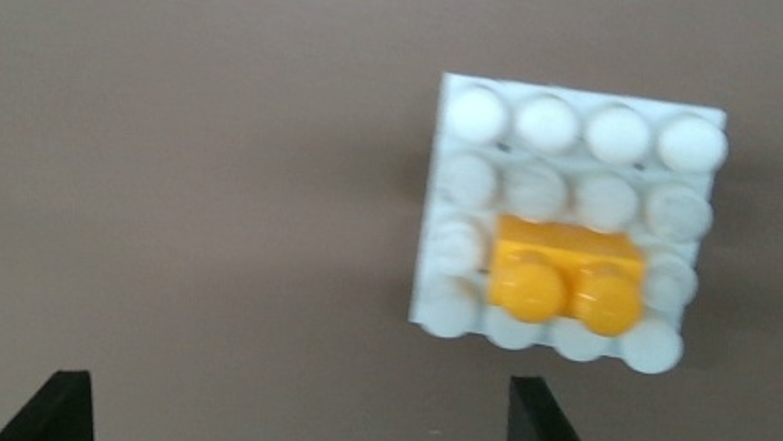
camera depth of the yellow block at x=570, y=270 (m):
0.298
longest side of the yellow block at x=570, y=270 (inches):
2.4
